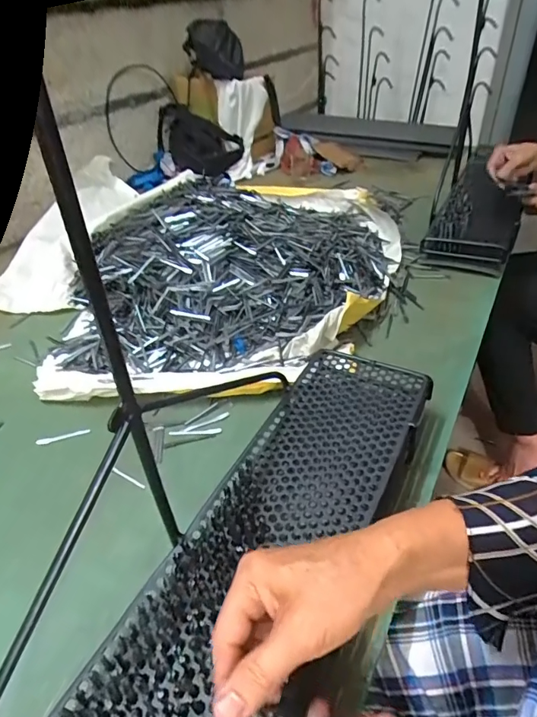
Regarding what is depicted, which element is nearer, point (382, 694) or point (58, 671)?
point (58, 671)

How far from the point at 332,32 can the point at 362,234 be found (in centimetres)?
165.7

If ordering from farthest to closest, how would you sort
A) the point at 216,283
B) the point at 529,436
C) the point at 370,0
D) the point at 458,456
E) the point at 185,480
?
the point at 370,0 → the point at 458,456 → the point at 529,436 → the point at 216,283 → the point at 185,480

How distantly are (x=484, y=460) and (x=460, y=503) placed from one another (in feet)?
3.334

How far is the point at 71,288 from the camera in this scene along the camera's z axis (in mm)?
864

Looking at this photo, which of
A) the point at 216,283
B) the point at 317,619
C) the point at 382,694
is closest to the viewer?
the point at 317,619

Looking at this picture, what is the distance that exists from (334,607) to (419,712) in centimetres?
25.9

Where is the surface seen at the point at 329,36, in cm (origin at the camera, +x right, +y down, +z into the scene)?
(28.3, -148.9, 208.2)

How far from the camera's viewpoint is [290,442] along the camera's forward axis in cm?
47.9

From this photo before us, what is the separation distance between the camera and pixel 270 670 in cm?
23.8

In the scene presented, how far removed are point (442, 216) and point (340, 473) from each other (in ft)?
2.090

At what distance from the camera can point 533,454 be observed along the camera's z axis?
1088 mm

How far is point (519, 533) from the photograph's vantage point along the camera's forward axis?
279 millimetres

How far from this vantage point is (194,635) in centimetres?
33.4

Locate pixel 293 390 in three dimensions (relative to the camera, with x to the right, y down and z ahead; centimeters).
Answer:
(3.1, 3.9, 54.0)

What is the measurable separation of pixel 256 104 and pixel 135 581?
1.312 m

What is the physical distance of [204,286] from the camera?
80.1 cm

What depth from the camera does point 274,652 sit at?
0.795 ft

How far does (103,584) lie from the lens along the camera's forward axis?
17.26 inches

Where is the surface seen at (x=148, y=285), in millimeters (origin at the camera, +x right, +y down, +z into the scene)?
(-212, -129, 797)

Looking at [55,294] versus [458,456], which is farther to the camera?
[458,456]

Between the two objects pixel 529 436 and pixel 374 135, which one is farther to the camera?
pixel 374 135

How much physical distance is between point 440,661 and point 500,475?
2.831 ft
